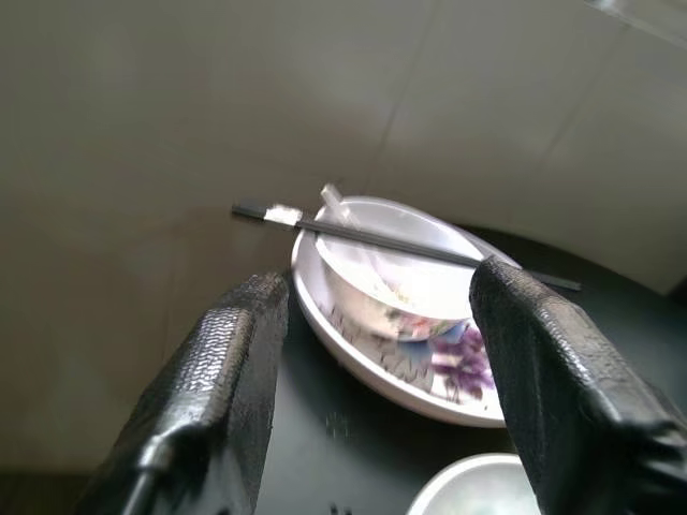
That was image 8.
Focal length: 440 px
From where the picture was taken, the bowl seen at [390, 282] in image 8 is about 0.290 meters away.
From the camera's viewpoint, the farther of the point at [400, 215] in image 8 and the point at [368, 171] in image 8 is the point at [368, 171] in image 8.
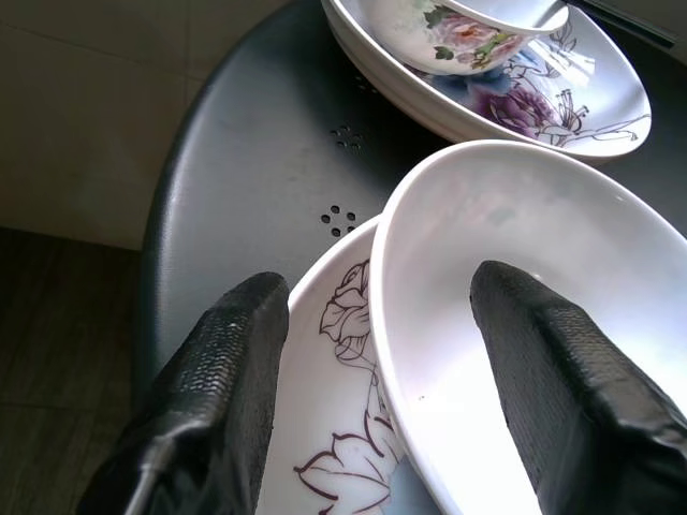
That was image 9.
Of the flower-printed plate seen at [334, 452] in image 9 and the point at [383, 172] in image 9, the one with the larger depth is the point at [383, 172] in image 9.
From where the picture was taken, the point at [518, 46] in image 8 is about 0.394 meters away.
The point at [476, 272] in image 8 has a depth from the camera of 0.103 meters.
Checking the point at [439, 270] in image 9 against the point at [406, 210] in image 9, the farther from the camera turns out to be the point at [439, 270] in image 9.
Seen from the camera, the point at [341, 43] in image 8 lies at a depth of 0.372 meters.
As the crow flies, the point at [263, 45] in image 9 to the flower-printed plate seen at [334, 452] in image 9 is 0.188 meters.
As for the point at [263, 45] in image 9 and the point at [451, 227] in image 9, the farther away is the point at [263, 45] in image 9.
